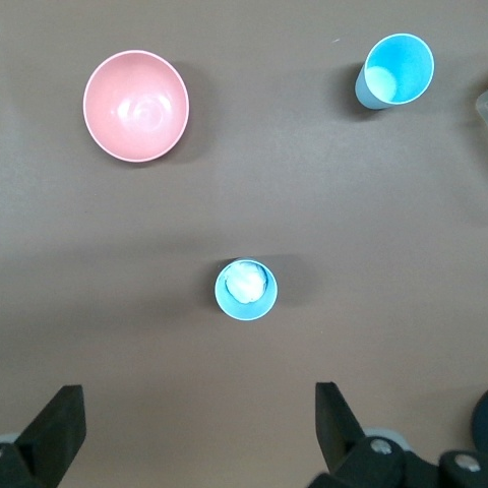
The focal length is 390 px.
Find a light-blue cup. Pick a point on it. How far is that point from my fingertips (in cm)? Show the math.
Where the fingertips would meet: at (201, 388), depth ≈ 16.4 cm
Light-blue cup: at (398, 70), depth ≈ 49.6 cm
Forward = object depth - fingertip depth = 49.6 - 16.4 = 33.2 cm
Right of the fingertips ≈ 22.8 cm
Down from the fingertips ≈ -28.2 cm
Straight-line distance = √(forward² + right² + down²) = √(33.2² + 22.8² + (-28.2)²) = 49.2 cm
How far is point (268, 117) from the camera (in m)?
0.531
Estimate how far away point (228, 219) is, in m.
0.554
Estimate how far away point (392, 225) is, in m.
0.541
